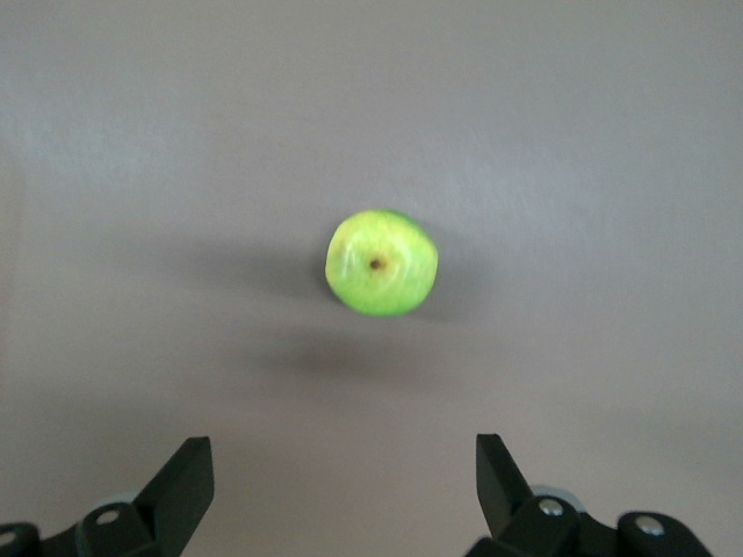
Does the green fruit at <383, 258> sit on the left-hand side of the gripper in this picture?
no
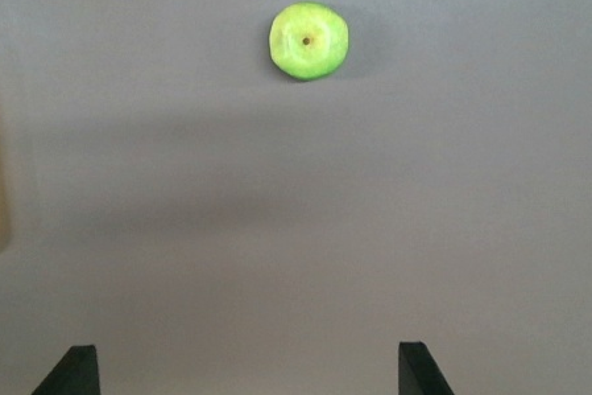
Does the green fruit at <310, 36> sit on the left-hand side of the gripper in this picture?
no
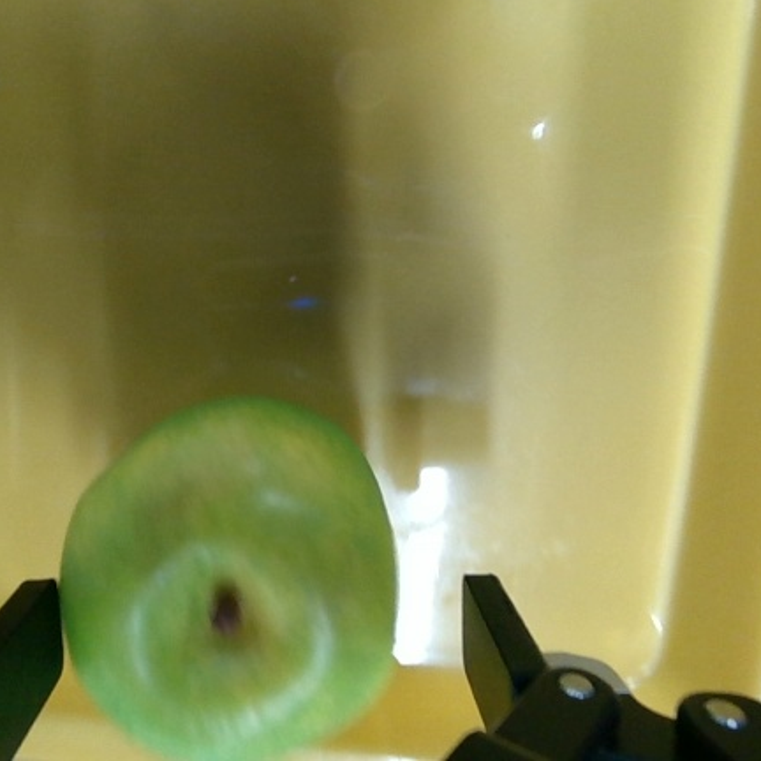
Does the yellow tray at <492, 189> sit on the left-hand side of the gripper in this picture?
no
